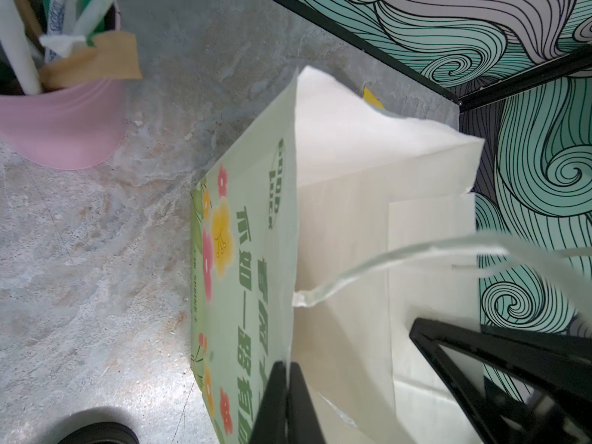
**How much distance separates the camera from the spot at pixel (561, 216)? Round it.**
I'd estimate 57 cm.

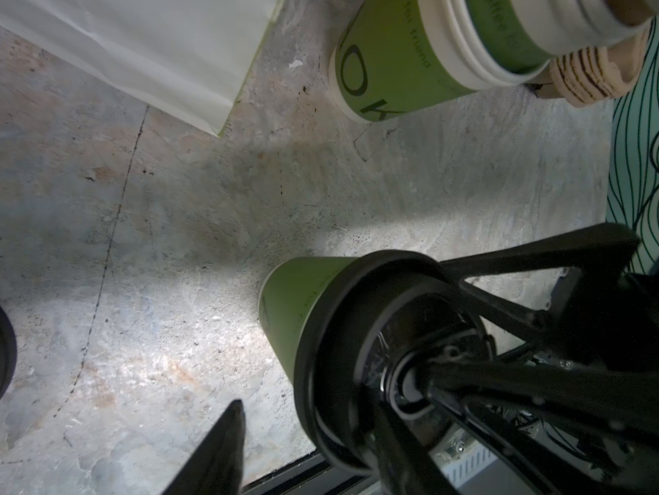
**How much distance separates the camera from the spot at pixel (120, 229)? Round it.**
I'd estimate 16 cm.

